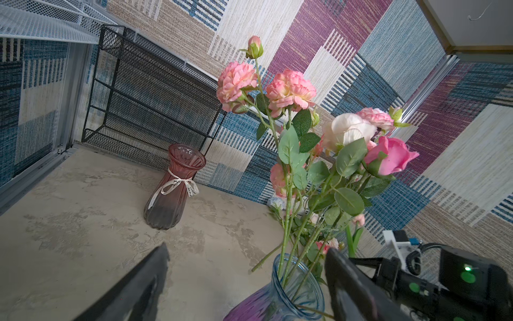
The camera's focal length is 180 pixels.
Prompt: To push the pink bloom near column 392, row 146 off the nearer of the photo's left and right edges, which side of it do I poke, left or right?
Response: left

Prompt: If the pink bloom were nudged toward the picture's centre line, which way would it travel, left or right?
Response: left

